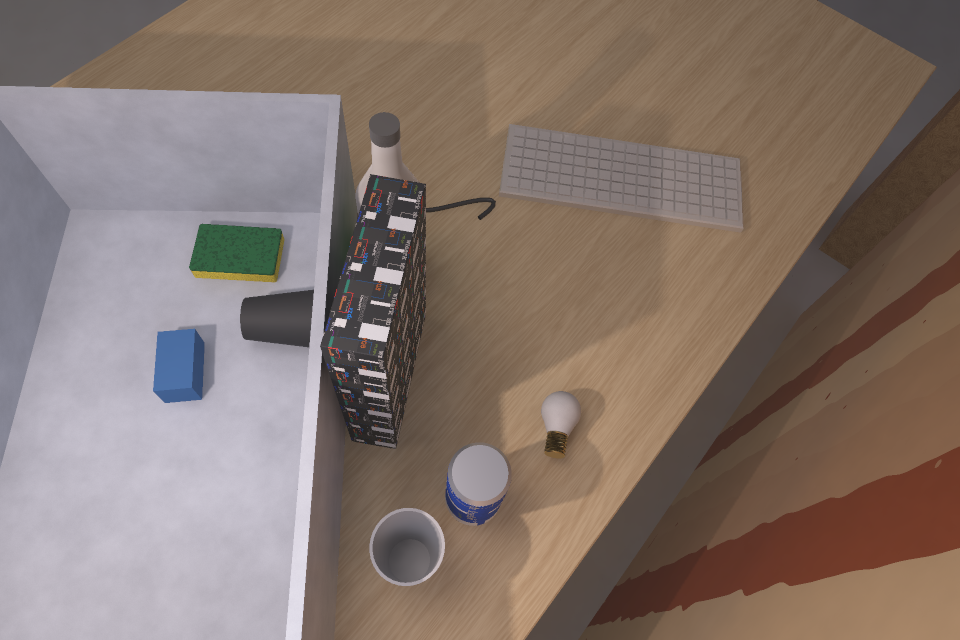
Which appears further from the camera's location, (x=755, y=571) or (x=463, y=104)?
(x=463, y=104)

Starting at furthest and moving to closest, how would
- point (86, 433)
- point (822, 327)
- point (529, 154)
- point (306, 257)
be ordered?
point (822, 327)
point (529, 154)
point (306, 257)
point (86, 433)

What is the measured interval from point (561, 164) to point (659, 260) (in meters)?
0.204

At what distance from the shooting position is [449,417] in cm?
86.4

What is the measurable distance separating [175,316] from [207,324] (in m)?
0.043

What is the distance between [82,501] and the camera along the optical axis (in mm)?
787

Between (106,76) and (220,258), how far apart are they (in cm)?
40.5

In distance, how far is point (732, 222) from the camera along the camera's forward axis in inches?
39.72

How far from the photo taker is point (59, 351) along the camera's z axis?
86.3cm

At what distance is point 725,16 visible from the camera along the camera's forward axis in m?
1.222

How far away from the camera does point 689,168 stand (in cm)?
104.4

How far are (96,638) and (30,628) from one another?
0.070 m

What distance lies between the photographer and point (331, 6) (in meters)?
1.164

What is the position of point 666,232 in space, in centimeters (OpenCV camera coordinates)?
(27.1, -12.7, 101.0)

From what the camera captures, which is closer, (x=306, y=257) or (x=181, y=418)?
(x=181, y=418)

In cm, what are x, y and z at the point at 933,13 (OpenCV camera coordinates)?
(159.4, -107.7, 244.6)

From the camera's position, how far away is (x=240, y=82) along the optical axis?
1078 millimetres

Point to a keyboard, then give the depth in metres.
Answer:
(622, 178), 1.026 metres
